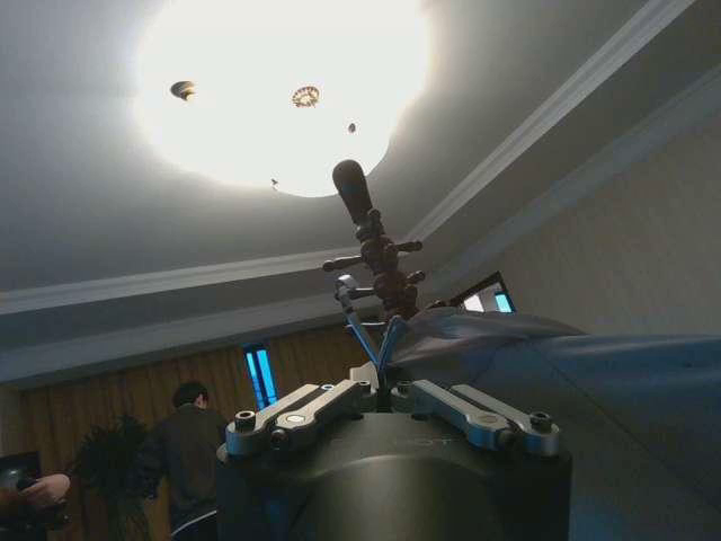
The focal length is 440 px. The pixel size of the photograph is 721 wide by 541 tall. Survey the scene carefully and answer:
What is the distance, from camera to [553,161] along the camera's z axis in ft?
11.288

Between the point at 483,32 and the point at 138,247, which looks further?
the point at 138,247

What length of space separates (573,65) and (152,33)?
225.1 centimetres

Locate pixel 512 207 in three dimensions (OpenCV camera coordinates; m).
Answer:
(1.494, -0.626, 4.191)

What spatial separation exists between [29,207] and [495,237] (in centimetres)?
401.8

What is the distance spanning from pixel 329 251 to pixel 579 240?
88.91 inches

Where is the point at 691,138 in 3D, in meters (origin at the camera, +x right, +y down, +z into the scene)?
(2.372, -0.957, 3.080)

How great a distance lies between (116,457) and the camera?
3814mm

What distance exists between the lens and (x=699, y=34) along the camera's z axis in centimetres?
243.2

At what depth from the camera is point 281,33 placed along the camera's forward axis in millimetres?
1639

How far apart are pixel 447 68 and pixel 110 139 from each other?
1.611m

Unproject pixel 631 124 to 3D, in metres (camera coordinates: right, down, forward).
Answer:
(2.055, -1.110, 3.247)

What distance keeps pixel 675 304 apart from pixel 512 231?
159.3 centimetres

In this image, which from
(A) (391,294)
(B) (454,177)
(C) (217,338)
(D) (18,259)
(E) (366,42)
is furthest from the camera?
(C) (217,338)

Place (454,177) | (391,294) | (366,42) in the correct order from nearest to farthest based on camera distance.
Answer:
1. (391,294)
2. (366,42)
3. (454,177)

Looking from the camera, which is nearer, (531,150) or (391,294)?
(391,294)

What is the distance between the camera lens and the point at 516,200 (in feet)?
13.184

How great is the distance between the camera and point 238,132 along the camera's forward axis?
79.90 inches

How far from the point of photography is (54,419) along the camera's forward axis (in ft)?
13.089

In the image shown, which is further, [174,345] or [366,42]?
[174,345]

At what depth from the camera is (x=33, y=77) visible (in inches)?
59.71

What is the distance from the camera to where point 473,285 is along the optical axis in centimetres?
520.3

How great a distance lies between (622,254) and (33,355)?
497.6 centimetres
